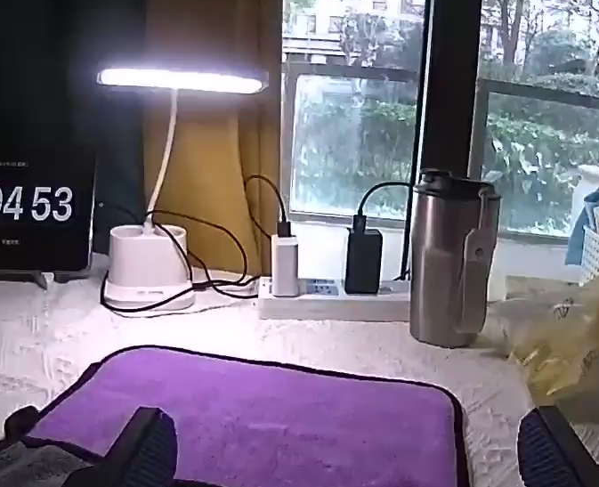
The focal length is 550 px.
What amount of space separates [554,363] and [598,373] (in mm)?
40

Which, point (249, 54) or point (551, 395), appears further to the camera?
point (249, 54)

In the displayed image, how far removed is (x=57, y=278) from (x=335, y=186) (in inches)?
66.93

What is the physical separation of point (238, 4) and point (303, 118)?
1.61 meters

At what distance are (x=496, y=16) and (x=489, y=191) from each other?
7.922ft

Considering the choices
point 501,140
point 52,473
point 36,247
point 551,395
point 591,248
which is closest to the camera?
point 52,473

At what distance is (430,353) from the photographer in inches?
20.49

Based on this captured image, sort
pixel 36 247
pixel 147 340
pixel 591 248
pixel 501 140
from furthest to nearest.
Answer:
pixel 501 140 → pixel 36 247 → pixel 591 248 → pixel 147 340

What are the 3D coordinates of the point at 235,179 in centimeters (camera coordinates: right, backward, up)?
(-7.5, -63.4, 7.4)

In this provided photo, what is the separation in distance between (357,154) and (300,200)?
1.113ft

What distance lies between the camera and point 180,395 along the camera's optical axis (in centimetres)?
40.9

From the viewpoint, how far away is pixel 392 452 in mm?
344

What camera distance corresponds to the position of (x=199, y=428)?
0.37 metres

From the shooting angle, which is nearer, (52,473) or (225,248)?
(52,473)

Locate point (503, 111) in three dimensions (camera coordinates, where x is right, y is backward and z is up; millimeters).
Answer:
(913, -2321, 605)

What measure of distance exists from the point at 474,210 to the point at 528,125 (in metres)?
2.14

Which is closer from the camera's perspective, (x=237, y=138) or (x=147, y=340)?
(x=147, y=340)

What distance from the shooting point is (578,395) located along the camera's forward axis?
0.42 m

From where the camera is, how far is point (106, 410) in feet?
1.23

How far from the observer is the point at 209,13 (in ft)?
1.89

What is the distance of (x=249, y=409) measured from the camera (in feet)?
1.30

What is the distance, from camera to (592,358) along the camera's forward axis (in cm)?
37.1

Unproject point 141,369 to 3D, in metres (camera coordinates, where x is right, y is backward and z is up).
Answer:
(-0.136, -0.448, -0.106)
